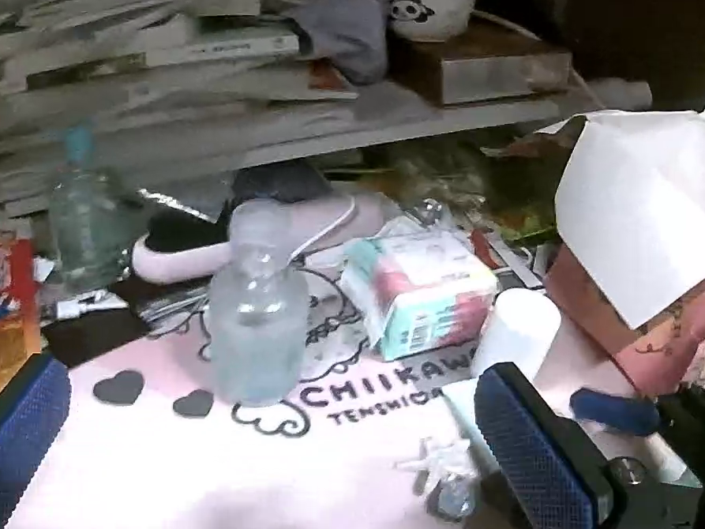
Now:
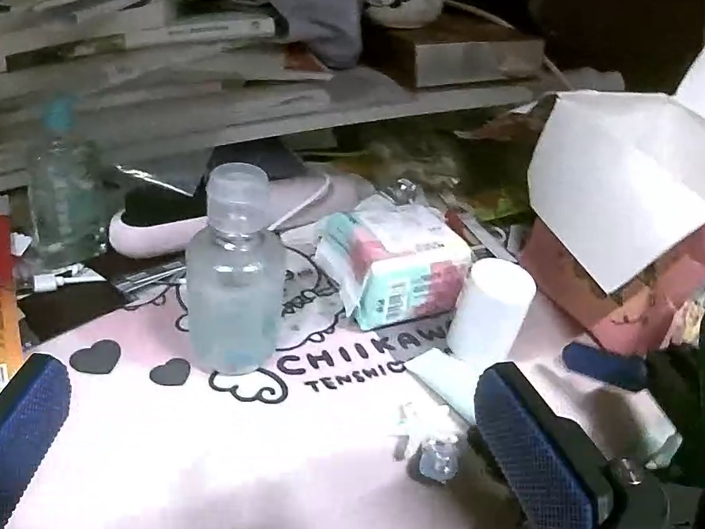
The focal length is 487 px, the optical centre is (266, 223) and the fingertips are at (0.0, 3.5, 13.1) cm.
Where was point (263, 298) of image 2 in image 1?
[286, 333]
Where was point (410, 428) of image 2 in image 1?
[430, 462]
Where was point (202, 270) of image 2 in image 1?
[225, 309]
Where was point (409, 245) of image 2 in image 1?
[434, 277]
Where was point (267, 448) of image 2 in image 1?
[287, 480]
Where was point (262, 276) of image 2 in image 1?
[285, 314]
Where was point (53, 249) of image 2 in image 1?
[76, 273]
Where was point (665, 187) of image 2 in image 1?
[691, 215]
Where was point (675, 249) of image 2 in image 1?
[701, 284]
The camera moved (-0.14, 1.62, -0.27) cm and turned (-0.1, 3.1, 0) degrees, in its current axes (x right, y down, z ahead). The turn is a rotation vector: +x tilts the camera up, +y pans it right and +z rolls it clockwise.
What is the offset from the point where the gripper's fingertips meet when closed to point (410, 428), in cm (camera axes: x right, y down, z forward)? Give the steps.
In image 1: (430, 462)
Lens distortion: too large to triangulate
Estimated depth ≈ 21.9 cm
Right of the camera ≈ 7.2 cm
Down from the camera ≈ 10.1 cm
Offset = (right, down, depth) − fingertips = (7.2, 10.1, 21.9) − (0.0, 3.5, 13.1) = (7.2, 6.6, 8.8) cm
Between the fingers? no
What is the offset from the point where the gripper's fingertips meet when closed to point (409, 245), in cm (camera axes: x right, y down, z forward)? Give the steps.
In image 1: (434, 277)
Lens distortion: small
Without the rotation = (434, 277) rotated by (0.1, -3.1, 0) degrees = (405, 275)
Shift in y = 275 − 245 = 30 px
Pixels from centre = 275 − 223 = 52 px
Depth = (focal length × move down − pixels from centre × move ahead) ÷ shift = (487 × 1.62 − 52 × (-0.27)) ÷ 30 = (788.94 − (-14.04)) ÷ 30 = 802.98 ÷ 30 = 26.8 cm
Right of the camera ≈ 8.1 cm
Down from the camera ≈ 1.2 cm
Offset = (right, down, depth) − fingertips = (8.1, 1.2, 26.8) − (0.0, 3.5, 13.1) = (8.1, -2.3, 13.7) cm
Between the fingers? no
